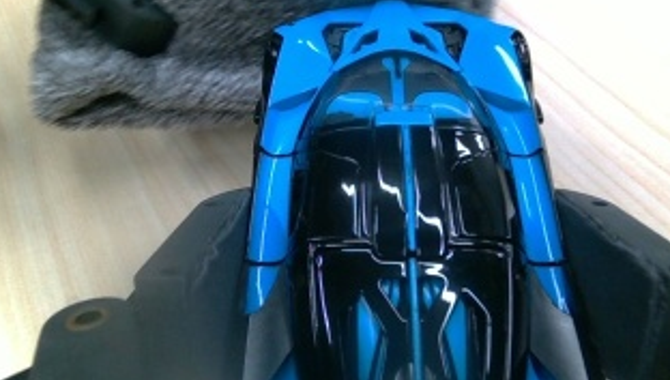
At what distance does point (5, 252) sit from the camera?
181mm

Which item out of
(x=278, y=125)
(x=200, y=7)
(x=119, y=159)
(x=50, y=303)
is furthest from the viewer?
(x=119, y=159)

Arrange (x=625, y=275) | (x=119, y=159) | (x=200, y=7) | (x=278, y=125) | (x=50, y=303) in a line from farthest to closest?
1. (x=119, y=159)
2. (x=50, y=303)
3. (x=200, y=7)
4. (x=278, y=125)
5. (x=625, y=275)

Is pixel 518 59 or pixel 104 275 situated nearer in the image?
pixel 518 59

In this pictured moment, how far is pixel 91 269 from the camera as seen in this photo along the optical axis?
0.173 metres

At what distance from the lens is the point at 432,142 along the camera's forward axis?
0.083 meters

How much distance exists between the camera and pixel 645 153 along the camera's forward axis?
0.171 meters

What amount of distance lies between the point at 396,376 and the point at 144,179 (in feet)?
0.505

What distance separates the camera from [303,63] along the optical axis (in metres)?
0.100

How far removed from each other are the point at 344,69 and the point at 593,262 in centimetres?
6.0

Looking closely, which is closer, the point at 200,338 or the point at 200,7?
the point at 200,338

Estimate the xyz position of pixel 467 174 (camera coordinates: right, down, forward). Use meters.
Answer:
(0.023, -0.003, 0.080)

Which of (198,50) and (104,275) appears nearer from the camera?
(198,50)

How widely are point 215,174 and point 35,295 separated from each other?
0.076m

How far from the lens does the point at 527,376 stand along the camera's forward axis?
0.068 meters

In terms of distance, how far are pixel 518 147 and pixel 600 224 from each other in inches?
0.79

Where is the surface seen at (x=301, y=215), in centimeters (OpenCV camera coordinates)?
(-0.6, 0.4, 8.1)

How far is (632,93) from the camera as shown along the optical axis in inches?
7.32

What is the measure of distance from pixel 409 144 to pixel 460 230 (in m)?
0.018

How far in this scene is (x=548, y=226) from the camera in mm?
79

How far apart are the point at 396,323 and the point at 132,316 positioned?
37mm

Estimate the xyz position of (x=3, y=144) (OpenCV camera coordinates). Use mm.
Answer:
(-146, -20, 212)

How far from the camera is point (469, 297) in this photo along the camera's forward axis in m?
0.071
